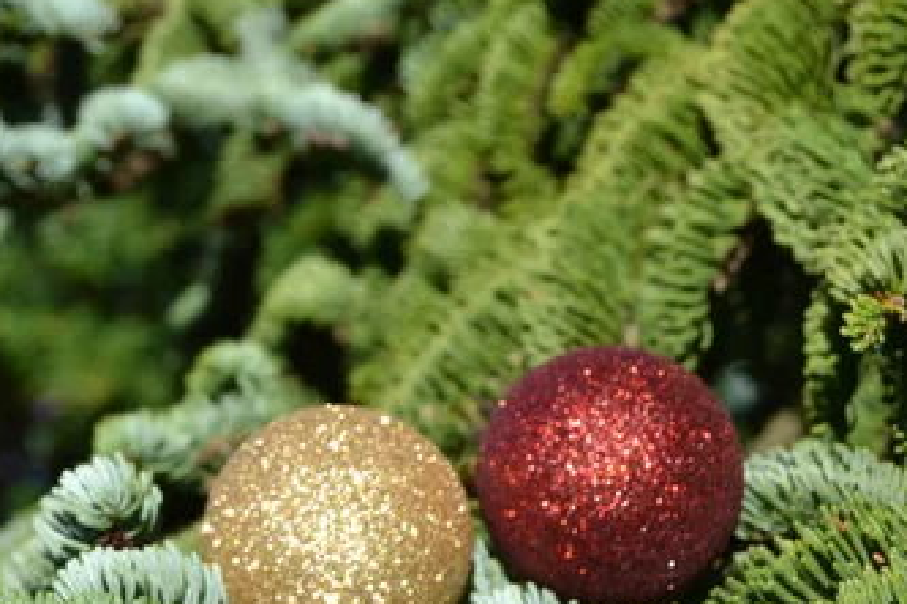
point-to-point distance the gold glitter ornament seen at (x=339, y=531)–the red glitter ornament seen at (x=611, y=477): 6.5 cm
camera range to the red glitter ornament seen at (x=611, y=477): 48.5 cm
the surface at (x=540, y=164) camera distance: 67.6 cm
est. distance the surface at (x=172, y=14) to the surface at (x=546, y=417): 34.4 cm
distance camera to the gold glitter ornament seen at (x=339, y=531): 48.5 cm
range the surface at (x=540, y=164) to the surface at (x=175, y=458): 18.0 cm
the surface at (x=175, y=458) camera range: 56.6 cm
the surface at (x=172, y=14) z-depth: 79.5 cm
